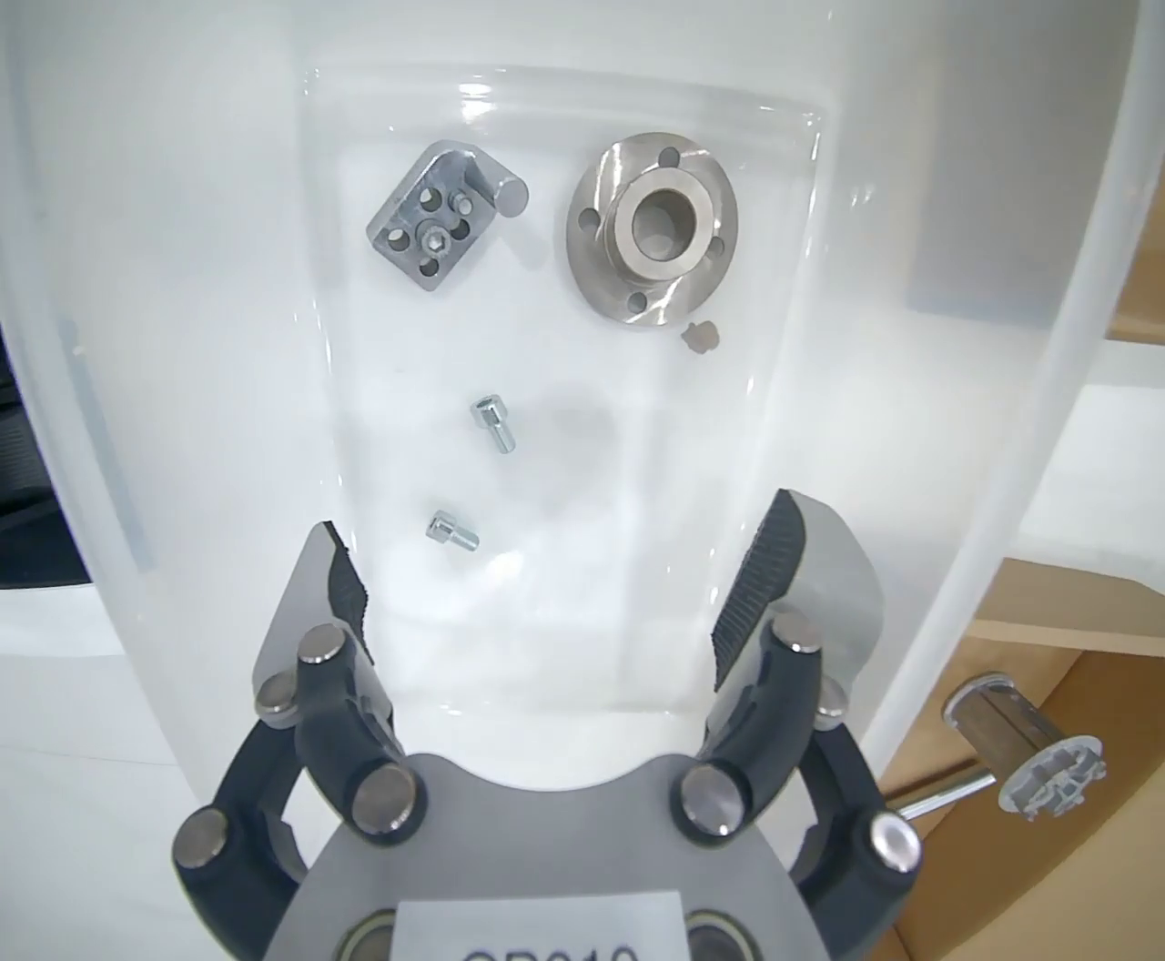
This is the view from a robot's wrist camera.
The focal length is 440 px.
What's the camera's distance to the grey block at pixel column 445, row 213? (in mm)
139
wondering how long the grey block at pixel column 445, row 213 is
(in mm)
46
